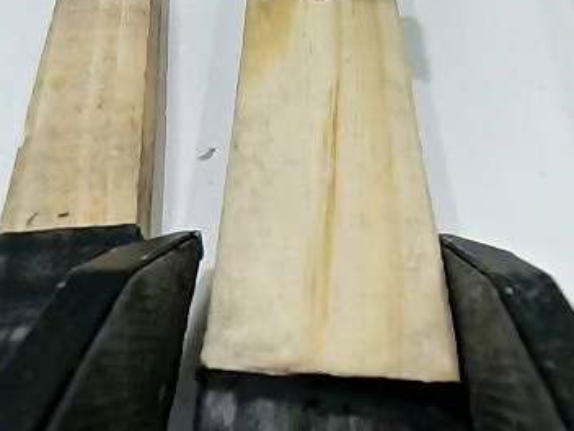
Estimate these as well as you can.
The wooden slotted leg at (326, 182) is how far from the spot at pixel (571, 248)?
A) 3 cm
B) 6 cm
B
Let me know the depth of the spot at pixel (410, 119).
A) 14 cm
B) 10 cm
B
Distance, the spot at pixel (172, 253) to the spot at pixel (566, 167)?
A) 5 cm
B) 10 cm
B
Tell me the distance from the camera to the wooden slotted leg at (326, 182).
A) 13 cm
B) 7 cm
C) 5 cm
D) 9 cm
D
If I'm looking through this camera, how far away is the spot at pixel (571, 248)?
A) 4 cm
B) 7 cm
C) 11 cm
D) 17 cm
C
